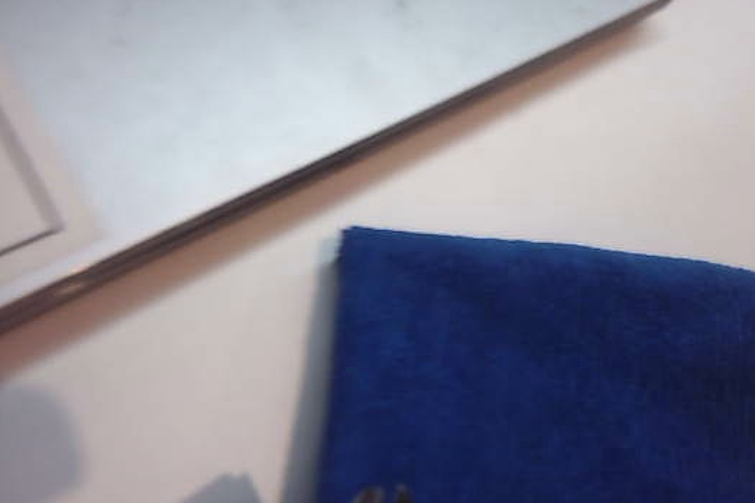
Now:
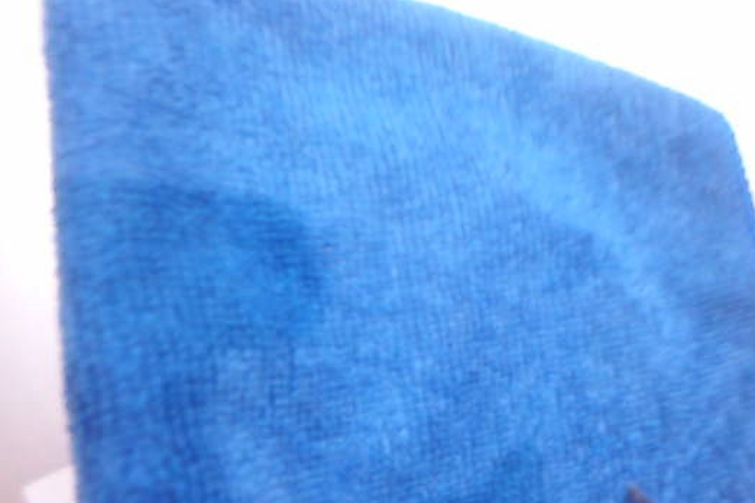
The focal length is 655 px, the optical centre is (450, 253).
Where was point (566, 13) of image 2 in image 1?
out of view
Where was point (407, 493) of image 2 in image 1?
out of view
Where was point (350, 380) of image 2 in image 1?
out of view
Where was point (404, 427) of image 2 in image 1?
out of view
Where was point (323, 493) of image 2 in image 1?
out of view
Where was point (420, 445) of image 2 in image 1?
out of view
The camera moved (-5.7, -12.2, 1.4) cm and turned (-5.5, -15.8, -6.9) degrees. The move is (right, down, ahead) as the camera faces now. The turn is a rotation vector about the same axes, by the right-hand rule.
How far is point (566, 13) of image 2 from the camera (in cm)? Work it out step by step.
In image 1: out of view, so can't triangulate
Estimated depth ≈ 19.1 cm
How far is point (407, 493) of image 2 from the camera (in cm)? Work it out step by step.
In image 1: out of view, so can't triangulate
Estimated depth ≈ 11.9 cm
